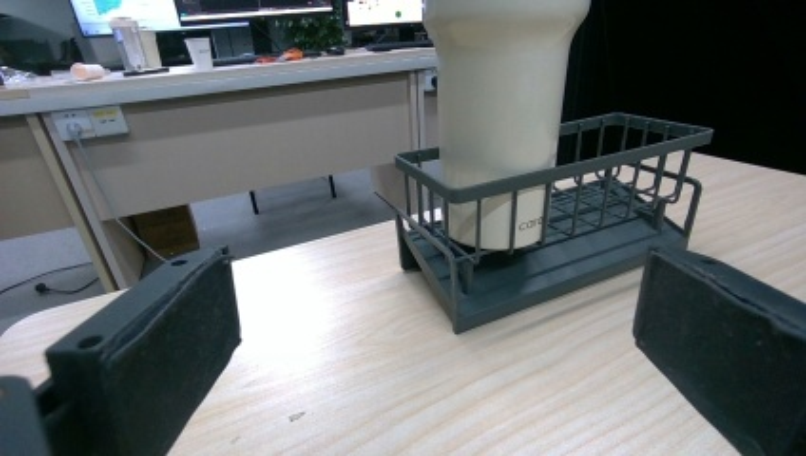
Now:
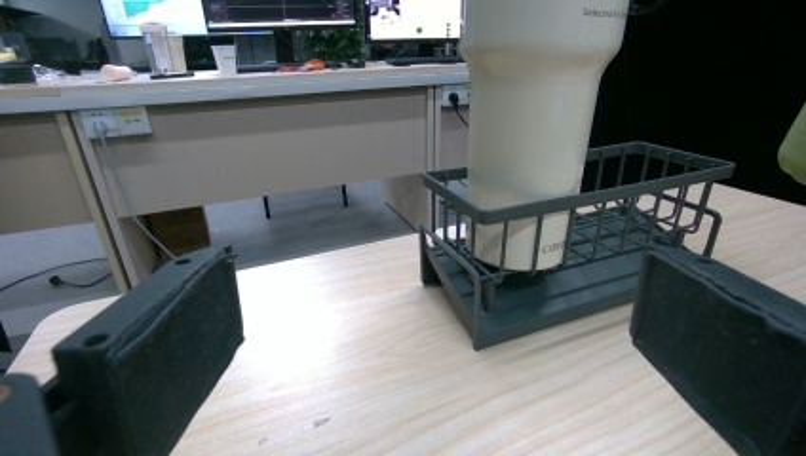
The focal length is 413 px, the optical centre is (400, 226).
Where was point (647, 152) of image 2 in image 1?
[626, 123]
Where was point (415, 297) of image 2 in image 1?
[395, 283]
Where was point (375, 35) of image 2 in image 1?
[353, 21]
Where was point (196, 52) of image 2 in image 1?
[172, 48]
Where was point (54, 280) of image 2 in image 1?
[40, 287]
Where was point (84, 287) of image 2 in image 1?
[72, 293]
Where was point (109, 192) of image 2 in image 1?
[89, 195]
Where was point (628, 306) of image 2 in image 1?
[609, 282]
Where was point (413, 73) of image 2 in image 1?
[394, 58]
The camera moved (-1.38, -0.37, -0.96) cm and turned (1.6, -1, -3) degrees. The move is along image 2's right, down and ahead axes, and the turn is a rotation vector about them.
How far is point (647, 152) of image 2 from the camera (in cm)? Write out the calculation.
Match in image 1: (626, 123)
Lens distortion: small
Corrected for the turn = (626, 123) rotated by (-1.6, 1, 3) degrees = (639, 146)
Shift in x = 639 - 647 = -8 px, too small to triangulate
Depth ≈ 37.7 cm
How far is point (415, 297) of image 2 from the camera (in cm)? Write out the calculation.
Match in image 1: (395, 283)
Lens distortion: small
Corrected for the turn = (395, 283) rotated by (-1.6, 1, 3) degrees = (399, 295)
Shift in x = 399 - 415 = -16 px
Pixels from centre = 399 - 400 = -1 px
Depth = (focal length · move right - pixels from centre · move ahead) / shift = (413 · (-1.38) - (-1) · (-0.96)) / (-16) = (-569.94 - 0.96) / (-16) = -570.9 / (-16) = 35.7 cm
